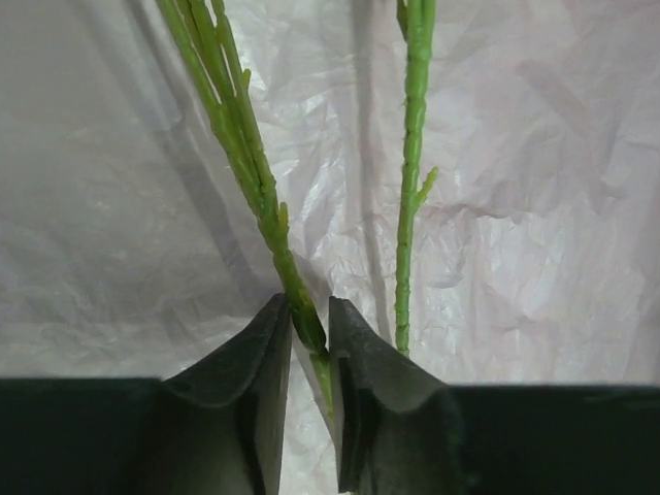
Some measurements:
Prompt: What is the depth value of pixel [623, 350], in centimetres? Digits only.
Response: 24.8

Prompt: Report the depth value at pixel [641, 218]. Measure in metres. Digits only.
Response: 0.213

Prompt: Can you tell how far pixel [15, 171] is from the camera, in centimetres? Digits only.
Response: 10.5

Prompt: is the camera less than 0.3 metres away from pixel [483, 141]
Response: Yep

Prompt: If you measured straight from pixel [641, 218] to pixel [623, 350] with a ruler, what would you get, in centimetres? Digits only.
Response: 8.1

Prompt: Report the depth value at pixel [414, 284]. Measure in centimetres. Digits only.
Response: 16.8

